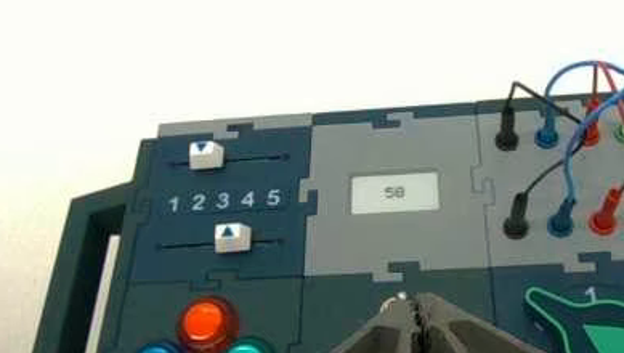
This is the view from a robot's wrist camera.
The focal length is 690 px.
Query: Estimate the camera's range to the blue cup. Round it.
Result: Not in view.
